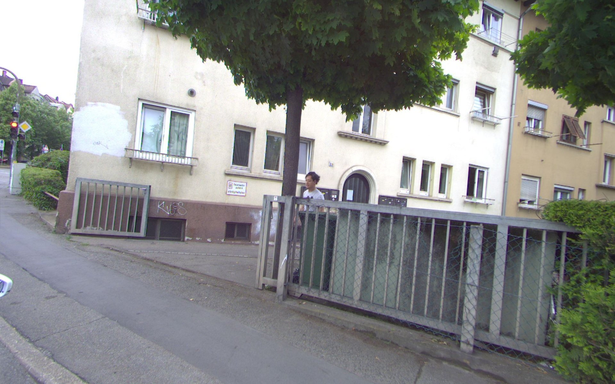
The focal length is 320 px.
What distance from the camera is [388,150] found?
994 centimetres

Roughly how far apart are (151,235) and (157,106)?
2.87 metres

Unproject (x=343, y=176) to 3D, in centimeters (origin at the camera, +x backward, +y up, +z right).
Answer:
(-922, 67, 101)

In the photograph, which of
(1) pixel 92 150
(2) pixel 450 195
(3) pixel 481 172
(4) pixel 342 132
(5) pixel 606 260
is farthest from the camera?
(3) pixel 481 172

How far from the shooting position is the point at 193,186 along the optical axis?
297 inches

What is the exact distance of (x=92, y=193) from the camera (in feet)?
21.9

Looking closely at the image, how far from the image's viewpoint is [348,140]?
9310 millimetres

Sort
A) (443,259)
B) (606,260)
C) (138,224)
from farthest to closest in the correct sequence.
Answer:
(138,224), (443,259), (606,260)

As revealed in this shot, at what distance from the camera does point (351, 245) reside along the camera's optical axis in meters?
3.60

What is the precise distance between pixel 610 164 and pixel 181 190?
1926 centimetres

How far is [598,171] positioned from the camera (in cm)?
1469

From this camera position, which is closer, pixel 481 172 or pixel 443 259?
pixel 443 259

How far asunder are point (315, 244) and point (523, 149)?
41.1ft

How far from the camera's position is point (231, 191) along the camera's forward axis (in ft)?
26.1

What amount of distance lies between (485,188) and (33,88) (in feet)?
344

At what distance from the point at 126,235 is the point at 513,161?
44.5ft

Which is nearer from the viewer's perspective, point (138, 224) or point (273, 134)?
point (138, 224)

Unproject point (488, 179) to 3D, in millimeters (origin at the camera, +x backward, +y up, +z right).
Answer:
(-12064, 780, 6867)

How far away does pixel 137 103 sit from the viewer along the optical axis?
703 centimetres

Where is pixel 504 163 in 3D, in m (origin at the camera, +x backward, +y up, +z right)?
(-12.35, 1.41, 7.65)

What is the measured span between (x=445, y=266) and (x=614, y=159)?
18.1m

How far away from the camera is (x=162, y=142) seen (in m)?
7.33
